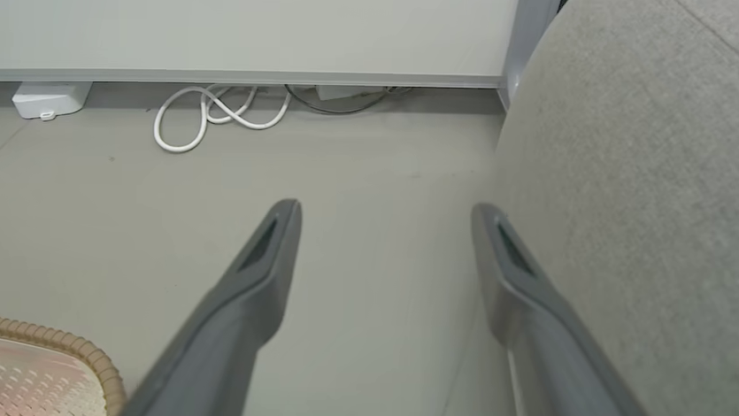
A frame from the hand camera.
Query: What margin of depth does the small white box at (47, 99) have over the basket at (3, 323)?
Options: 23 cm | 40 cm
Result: 40 cm
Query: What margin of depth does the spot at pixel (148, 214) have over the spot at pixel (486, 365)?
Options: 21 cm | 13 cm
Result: 13 cm
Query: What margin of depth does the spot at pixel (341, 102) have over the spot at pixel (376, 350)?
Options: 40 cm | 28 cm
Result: 28 cm
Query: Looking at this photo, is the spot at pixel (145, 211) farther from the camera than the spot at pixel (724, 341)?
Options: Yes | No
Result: Yes
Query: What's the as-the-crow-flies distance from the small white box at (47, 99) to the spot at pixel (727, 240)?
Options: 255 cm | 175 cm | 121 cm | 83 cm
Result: 83 cm
